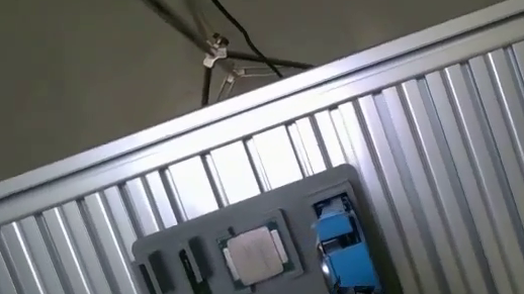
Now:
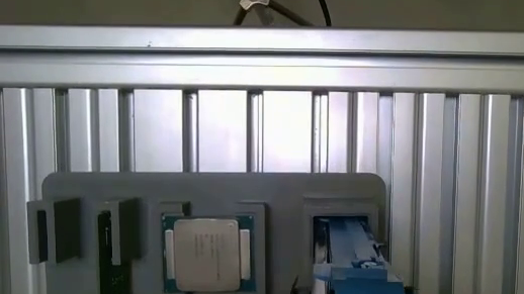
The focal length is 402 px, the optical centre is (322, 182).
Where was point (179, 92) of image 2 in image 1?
[197, 157]
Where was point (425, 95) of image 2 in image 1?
[359, 99]
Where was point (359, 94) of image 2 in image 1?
[316, 115]
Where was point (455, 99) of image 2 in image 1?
[380, 94]
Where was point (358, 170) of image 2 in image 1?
[333, 164]
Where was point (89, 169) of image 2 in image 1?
[157, 228]
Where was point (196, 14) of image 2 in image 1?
[168, 82]
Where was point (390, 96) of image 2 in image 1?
[337, 108]
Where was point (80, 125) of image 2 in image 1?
[141, 202]
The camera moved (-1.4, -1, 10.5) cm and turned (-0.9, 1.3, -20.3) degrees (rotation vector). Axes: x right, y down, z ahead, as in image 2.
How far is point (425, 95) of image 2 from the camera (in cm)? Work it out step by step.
Same point in image 1: (359, 99)
Lens distortion: small
With the camera's turn undone = (359, 99) rotated by (0.9, -1.3, 20.3) degrees = (378, 109)
Shift in x = 378 - 425 = -47 px
Pixels from centre = 378 - 322 = 56 px
Depth = (focal length * move right - pixels from centre * move ahead) / shift = (402 * (-1.4) - 56 * 10.5) / (-47) = (-562.8 - 588) / (-47) = -1150.8 / (-47) = 24.5 cm
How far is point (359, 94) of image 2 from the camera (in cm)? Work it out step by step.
Same point in image 1: (316, 115)
Lens distortion: small
With the camera's turn undone = (316, 115) rotated by (0.9, -1.3, 20.3) degrees = (332, 109)
Shift in x = 332 - 359 = -27 px
Pixels from centre = 332 - 322 = 10 px
Depth = (focal length * move right - pixels from centre * move ahead) / shift = (402 * (-1.4) - 10 * 10.5) / (-27) = (-562.8 - 105) / (-27) = -667.8 / (-27) = 24.7 cm
